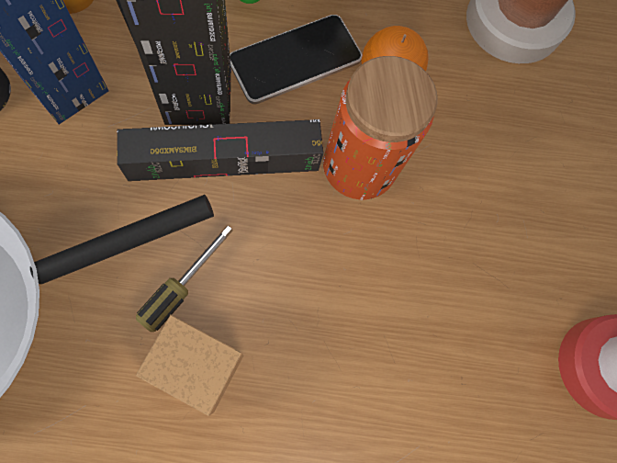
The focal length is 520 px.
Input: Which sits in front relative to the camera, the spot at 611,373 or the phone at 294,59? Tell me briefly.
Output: The spot at 611,373.
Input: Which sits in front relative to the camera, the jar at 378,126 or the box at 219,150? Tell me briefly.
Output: The jar.
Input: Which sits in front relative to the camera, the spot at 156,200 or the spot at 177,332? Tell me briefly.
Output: The spot at 177,332.
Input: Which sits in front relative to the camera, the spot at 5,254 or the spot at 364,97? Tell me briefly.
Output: The spot at 364,97.
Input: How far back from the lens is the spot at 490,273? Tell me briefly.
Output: Approximately 54.2cm.
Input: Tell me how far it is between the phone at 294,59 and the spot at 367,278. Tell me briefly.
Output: Roughly 26.0cm in a straight line.
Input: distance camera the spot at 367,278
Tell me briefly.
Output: Close to 52.8cm.
